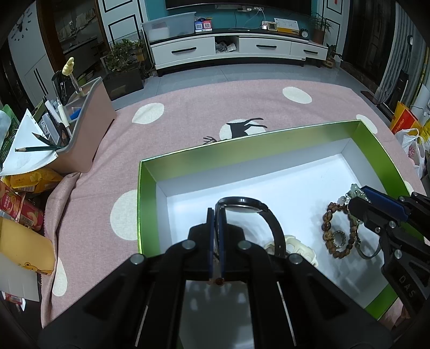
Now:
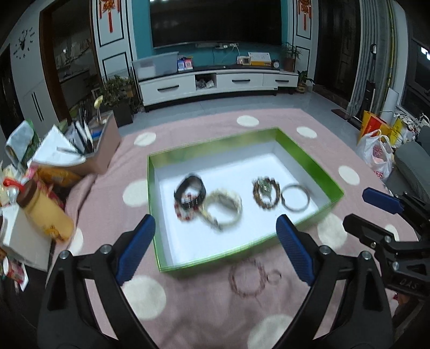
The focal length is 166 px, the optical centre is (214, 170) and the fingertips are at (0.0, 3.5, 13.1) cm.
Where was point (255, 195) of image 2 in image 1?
[326, 235]
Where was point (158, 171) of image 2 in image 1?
[164, 185]
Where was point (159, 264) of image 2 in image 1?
out of view
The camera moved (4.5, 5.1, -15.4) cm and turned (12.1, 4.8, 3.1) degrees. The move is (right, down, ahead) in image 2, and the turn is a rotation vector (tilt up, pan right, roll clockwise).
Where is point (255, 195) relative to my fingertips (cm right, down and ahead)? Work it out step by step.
Same point in image 1: (326, 235)
Lens distortion: too large to triangulate
Depth ≈ 29.0 cm
Right of the camera ≈ 7.3 cm
Down from the camera ≈ 4.5 cm
From the fingertips = (right, down, depth) − fingertips = (7.3, 4.5, 29.0) − (0.0, 3.5, 13.1) = (7.3, 1.0, 15.9) cm
Is that point where the fingertips would close? no
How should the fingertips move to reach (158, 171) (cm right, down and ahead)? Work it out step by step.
Same point in image 1: (164, 185)
Lens distortion: small
Corrected for the turn = (164, 185) rotated by (-12.1, -4.8, -3.1) degrees = (148, 226)
Parallax in y = 226 − 171 = 55 px
Pixels from centre = 226 − 170 = 56 px
Depth = (focal length × move down − pixels from centre × move ahead) / parallax = (166 × 5.1 − 56 × (-15.4)) / 55 = (846.6 − (-862.4)) / 55 = 1709 / 55 = 31.1 cm
Right of the camera ≈ -11.1 cm
Down from the camera ≈ 0.3 cm
From the fingertips = (right, down, depth) − fingertips = (-11.1, 0.3, 31.1) − (0.0, 3.5, 13.1) = (-11.1, -3.2, 18.0) cm
Is that point where the fingertips would close? no
